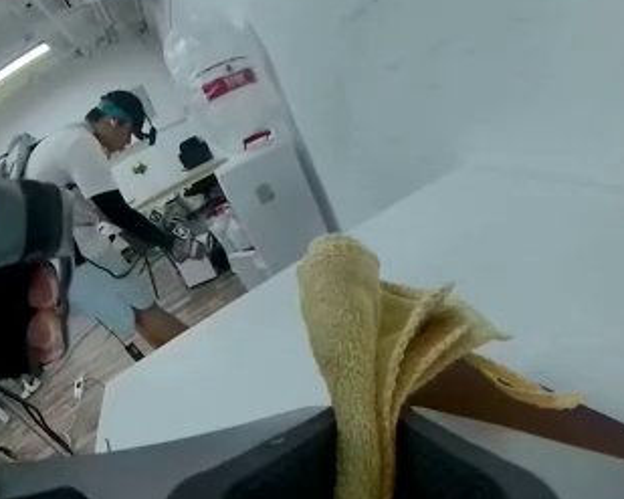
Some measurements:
1. Under 20 centimetres from the camera, the cloth at (346,411)?
yes
2. Let me know the depth of the point at (267,493).
around 6.2 centimetres
3. For this image, is the camera closer to the point at (558,39) or not, when compared with the point at (200,160)?
yes
4. which is deeper the point at (400,396) or the point at (239,59)
the point at (239,59)
5. Quick one: depth of the point at (346,497)?
around 8.0 centimetres
6. Work out how far the point at (366,300) is from the camera's viewpoint.
around 10.1 centimetres
7. How far is the point at (558,39) from the cloth at (346,411)?
around 40.0 centimetres
8. distance from the point at (346,497) to the point at (400,396)?
around 3.8 centimetres
